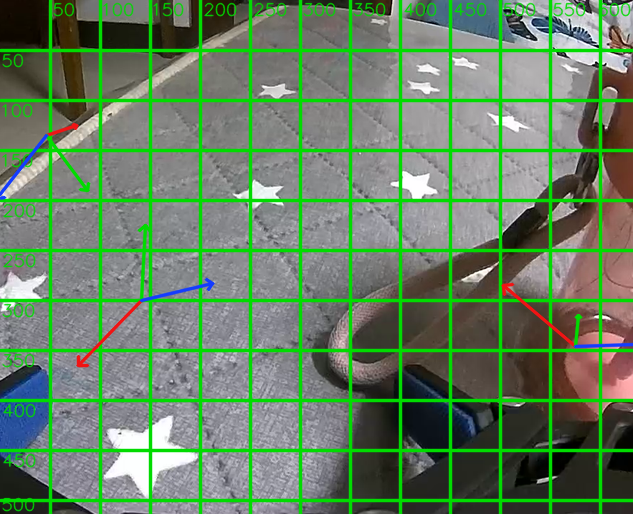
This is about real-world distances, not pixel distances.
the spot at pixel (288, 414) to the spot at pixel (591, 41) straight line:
1677 mm
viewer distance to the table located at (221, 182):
234 mm
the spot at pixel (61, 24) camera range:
1388 mm
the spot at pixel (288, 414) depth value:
146 mm
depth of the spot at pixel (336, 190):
238 mm
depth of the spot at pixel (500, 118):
329 mm
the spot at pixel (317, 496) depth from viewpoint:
127 mm
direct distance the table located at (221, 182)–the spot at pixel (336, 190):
51 mm
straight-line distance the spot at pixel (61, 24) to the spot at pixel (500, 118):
1513 mm
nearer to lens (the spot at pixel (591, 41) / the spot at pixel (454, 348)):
the spot at pixel (454, 348)
